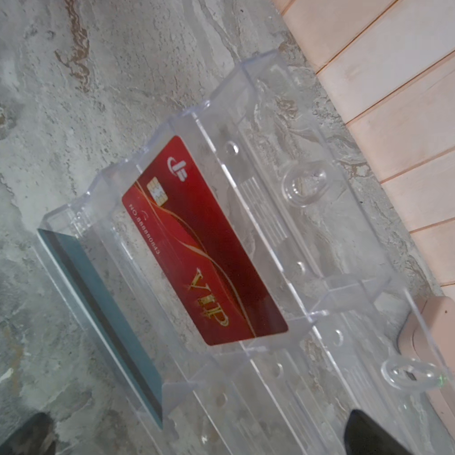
[request] The red VIP card — how long is it? Tell me briefly.
[reply] Roughly 8.4 cm.
